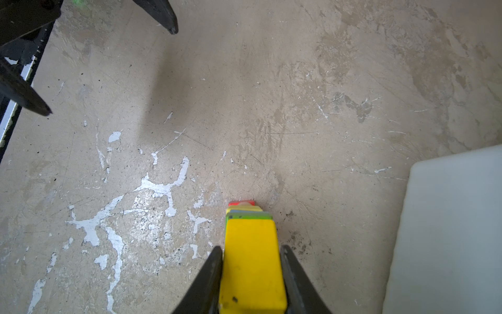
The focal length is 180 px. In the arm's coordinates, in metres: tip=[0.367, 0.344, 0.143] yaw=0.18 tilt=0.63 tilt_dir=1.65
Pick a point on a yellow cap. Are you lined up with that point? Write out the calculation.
Yellow cap: at (251, 261)
Spot straight below the gripper: (248, 256)
Offset right in the image ≈ 0.001 m
Offset up in the image ≈ -0.001 m
Image right, in the arm's axes = (cos(yaw), sin(yaw)) = (cos(0.18), sin(0.18)) = (0.984, 0.179)
Image up, in the arm's axes = (-sin(yaw), cos(yaw)) = (-0.179, 0.984)
Move = offset right × image right + offset up × image up = 0.001 × (0.984, 0.179) + (-0.001) × (-0.179, 0.984) = (0.001, -0.001) m
New position = tip + move = (0.367, 0.344) + (0.001, -0.001) = (0.368, 0.343) m
Distance to move = √(0.001² + (-0.001)²) = 0.001 m
Lined up (within 0.02 m)? 0.001 < 0.02, so yes
